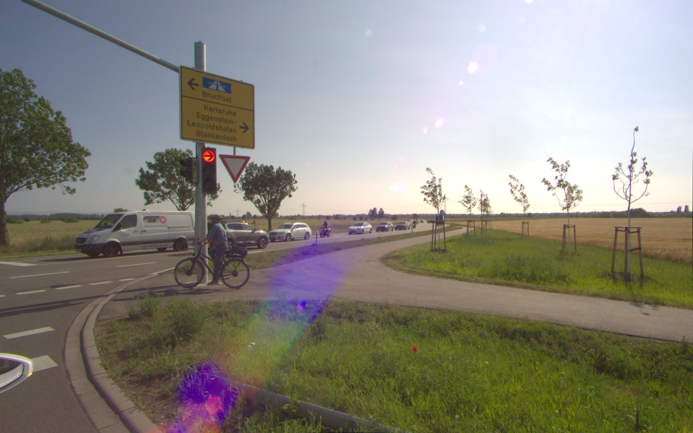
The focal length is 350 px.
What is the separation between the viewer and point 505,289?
9.71m

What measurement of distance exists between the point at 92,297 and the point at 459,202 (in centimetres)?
3075

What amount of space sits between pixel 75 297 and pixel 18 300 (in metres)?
1.02

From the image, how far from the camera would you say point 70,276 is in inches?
412

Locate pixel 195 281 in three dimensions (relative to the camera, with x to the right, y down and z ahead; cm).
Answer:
(-382, 141, 891)

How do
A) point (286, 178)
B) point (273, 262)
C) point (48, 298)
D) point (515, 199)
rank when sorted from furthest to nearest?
point (286, 178)
point (515, 199)
point (273, 262)
point (48, 298)

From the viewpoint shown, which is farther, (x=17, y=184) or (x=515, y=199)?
(x=515, y=199)

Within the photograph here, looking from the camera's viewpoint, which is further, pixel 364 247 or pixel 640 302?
pixel 364 247

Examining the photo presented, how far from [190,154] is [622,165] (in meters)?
36.6

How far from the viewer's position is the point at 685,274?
12976 mm

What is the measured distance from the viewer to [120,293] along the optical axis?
304 inches

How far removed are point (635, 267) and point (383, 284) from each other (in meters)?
12.0

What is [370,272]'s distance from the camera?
12.6m

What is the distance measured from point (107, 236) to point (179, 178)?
21474 mm

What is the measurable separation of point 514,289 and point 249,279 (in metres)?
7.11

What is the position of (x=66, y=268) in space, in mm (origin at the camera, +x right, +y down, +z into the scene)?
(-9987, 1548, 12612)

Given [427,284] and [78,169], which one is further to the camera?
[78,169]

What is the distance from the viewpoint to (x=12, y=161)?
81.4 feet

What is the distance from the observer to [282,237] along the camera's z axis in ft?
94.9

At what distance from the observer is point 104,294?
772 cm

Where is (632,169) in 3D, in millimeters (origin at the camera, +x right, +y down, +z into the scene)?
(9736, -1773, 12060)

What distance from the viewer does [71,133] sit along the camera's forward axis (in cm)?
2813

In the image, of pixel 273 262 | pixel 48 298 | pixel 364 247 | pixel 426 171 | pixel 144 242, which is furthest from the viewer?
pixel 364 247
